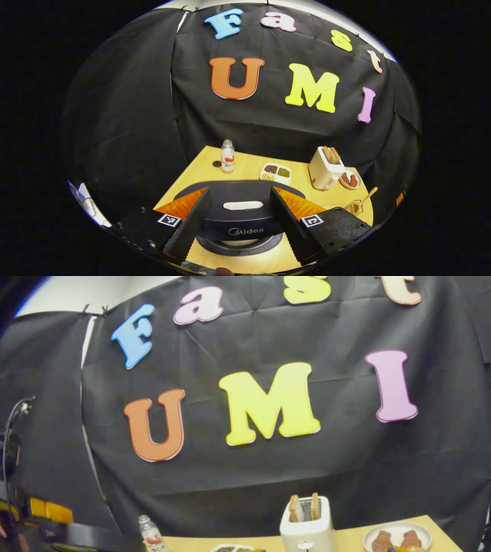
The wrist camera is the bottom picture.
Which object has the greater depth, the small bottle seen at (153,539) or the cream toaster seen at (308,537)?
small bottle
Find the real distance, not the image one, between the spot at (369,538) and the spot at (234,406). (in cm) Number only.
69.5
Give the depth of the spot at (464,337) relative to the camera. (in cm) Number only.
65.6
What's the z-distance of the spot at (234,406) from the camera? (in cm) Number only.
91.3
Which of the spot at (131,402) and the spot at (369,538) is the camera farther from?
spot at (131,402)
